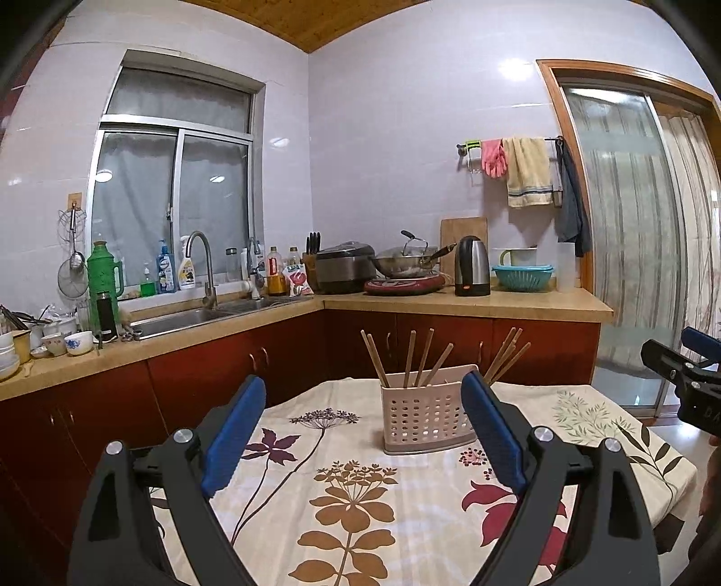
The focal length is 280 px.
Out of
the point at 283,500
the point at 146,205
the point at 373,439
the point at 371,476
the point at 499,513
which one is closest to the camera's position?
the point at 499,513

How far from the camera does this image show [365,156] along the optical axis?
5.256 feet

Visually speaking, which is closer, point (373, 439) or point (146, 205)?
point (373, 439)

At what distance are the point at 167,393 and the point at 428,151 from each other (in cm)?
165.2

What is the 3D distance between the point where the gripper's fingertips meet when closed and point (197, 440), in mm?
81

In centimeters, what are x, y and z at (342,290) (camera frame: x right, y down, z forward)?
(-9.7, -6.2, 133.1)

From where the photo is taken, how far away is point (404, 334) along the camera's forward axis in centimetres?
101.7

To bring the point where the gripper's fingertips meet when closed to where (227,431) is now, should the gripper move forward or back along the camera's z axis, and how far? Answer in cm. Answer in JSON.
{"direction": "back", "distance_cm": 5.0}

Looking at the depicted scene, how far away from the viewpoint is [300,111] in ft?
5.662

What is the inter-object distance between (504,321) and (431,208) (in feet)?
2.843

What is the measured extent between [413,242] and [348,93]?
136.1 centimetres

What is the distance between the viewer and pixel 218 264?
4.944 feet

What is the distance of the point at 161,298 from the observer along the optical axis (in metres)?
1.073

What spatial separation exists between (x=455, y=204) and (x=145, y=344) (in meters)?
1.486

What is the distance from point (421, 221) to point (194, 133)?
58.16 inches

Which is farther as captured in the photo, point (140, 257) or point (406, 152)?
point (406, 152)

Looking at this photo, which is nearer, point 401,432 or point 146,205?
point 401,432

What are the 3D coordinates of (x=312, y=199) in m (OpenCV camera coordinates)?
(-0.361, -0.759, 1.900)

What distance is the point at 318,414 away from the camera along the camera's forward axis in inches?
25.39

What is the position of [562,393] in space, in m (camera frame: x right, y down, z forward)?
(0.520, 0.235, 0.553)

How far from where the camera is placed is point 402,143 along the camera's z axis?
1449mm

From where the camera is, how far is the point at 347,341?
1189 millimetres

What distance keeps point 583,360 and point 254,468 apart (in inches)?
37.14

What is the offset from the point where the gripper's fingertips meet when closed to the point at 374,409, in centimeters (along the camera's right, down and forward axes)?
(3.1, 23.0, 51.8)

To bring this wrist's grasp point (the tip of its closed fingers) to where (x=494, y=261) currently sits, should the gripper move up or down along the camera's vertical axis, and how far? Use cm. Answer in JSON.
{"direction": "up", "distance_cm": 22.4}

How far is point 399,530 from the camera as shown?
0.282 m

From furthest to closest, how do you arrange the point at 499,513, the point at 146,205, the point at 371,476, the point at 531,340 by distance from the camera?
the point at 146,205, the point at 531,340, the point at 371,476, the point at 499,513
